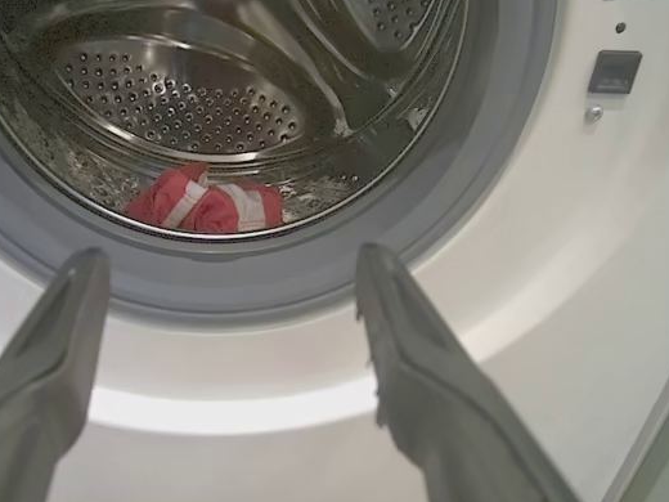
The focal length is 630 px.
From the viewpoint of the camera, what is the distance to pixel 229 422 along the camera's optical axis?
43.5 cm

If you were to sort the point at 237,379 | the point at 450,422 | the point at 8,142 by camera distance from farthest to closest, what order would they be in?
the point at 237,379 → the point at 8,142 → the point at 450,422

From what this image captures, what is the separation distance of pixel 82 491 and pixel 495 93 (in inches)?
15.17

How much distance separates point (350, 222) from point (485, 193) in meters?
0.080

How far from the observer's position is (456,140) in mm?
351

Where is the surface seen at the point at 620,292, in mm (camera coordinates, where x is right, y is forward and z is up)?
(164, 395, -23)

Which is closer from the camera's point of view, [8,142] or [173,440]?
[8,142]

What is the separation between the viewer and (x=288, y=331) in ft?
1.353

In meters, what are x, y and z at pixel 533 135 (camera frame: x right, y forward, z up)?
(0.104, 0.346, 0.061)

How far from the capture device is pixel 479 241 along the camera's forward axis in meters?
0.384

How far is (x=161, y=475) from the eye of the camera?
17.74 inches

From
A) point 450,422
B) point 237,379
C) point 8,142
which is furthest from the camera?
point 237,379

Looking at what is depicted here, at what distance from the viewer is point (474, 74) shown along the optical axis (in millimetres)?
333

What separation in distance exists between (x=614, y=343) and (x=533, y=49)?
200mm

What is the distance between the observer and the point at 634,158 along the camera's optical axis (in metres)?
0.353

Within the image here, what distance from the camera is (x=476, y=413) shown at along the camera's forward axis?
0.256ft

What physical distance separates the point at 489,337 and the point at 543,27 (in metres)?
0.192

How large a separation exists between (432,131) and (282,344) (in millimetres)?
165

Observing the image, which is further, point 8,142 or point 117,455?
point 117,455

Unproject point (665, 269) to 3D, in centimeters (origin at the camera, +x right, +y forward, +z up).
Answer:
(18.7, 38.8, -1.0)

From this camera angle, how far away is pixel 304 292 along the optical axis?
0.392m

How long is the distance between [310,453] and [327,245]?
0.155 m
